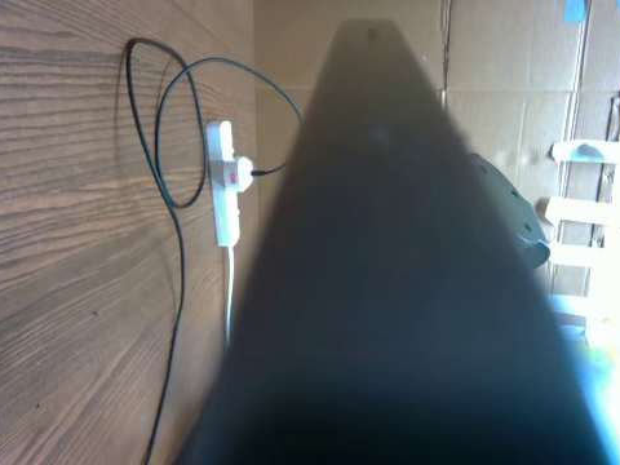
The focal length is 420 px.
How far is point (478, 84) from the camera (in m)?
0.962
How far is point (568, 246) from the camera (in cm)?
103.8
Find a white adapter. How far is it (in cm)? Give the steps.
Location: (230, 168)
Endpoints: (226, 121), (238, 240)
Span in the image = sqrt((238 - 226)^2 + (240 - 121)^2) = 120 px
Real span: about 19.7 cm
Depth = focal length * real span / span in the image = 420 * 19.7 / 120 = 69.0 cm
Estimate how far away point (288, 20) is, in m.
0.959
